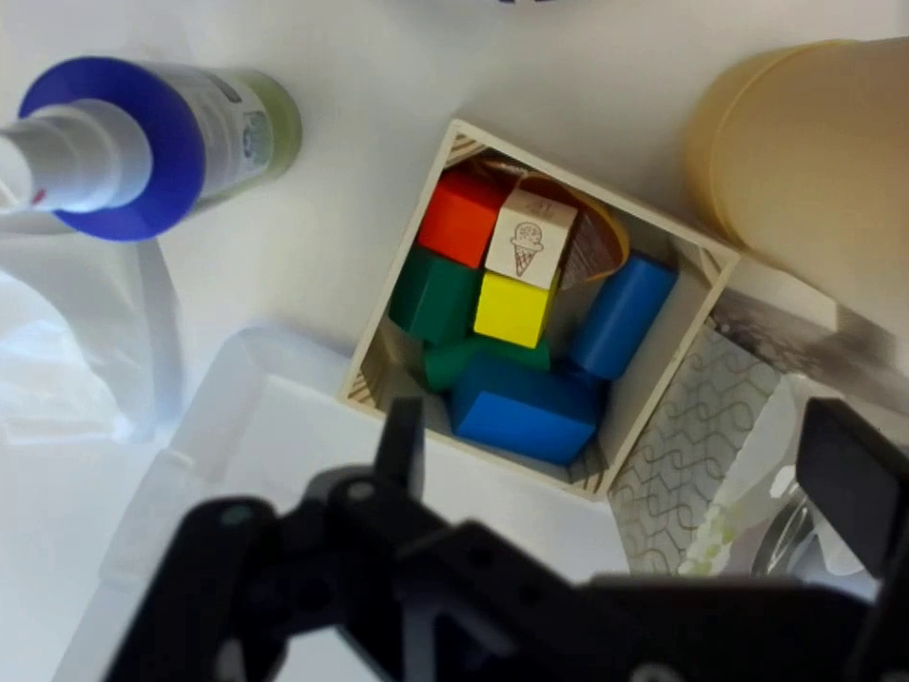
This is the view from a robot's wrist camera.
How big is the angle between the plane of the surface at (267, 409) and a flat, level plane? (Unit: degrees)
3 deg.
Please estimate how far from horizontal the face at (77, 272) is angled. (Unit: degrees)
48 deg.
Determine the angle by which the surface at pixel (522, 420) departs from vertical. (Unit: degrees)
75 deg.
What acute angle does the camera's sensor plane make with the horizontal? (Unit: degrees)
20 deg.
